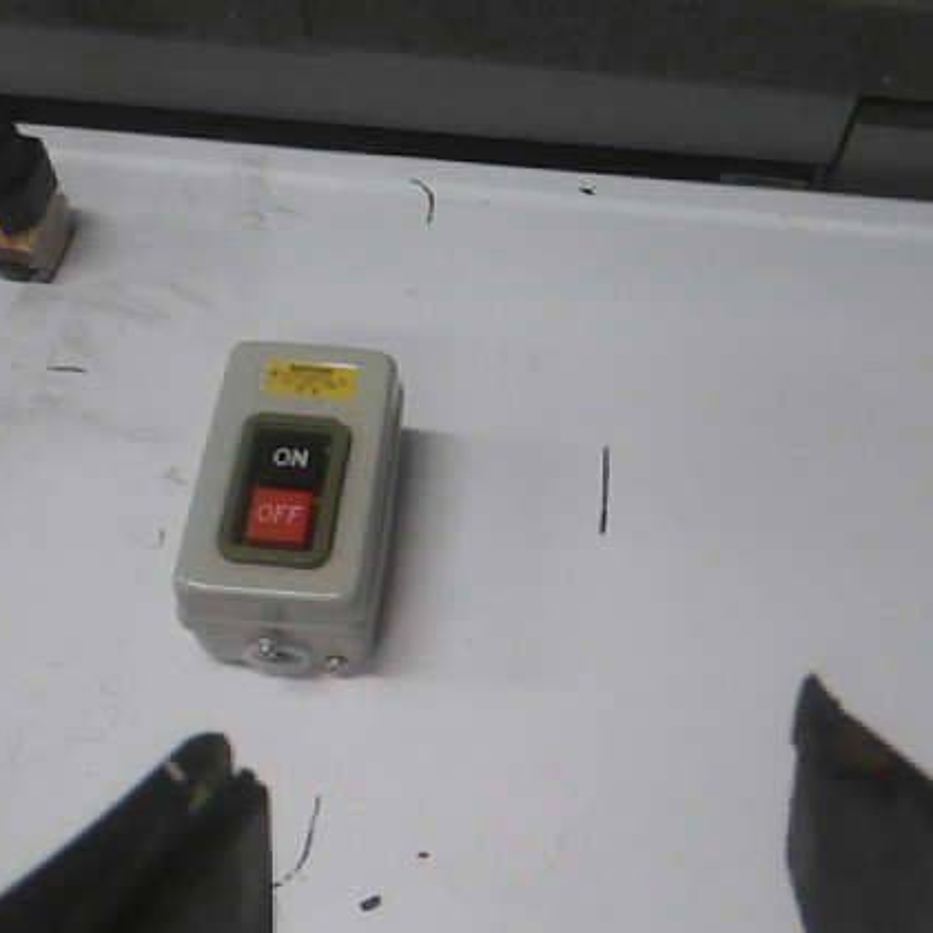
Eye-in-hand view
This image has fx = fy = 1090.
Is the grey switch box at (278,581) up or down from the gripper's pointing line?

down

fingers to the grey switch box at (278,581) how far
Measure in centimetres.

20.8

